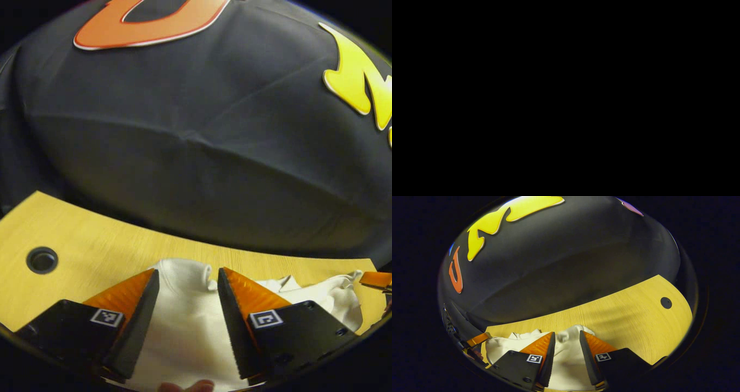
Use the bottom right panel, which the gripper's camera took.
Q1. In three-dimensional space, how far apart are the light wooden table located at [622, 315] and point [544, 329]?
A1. The Euclidean distance from the light wooden table located at [622, 315] to point [544, 329] measures 262 millimetres.

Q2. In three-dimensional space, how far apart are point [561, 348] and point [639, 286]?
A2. The Euclidean distance from point [561, 348] to point [639, 286] measures 379 millimetres.

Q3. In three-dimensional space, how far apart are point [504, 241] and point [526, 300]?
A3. The Euclidean distance from point [504, 241] to point [526, 300] measures 251 millimetres.

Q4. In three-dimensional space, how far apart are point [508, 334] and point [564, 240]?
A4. The Euclidean distance from point [508, 334] to point [564, 240] measures 484 millimetres.

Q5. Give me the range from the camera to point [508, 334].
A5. Seen from the camera, point [508, 334] lies at a depth of 322 millimetres.

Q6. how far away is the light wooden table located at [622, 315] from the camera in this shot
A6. From where the picture was taken, the light wooden table located at [622, 315] is about 212 millimetres away.

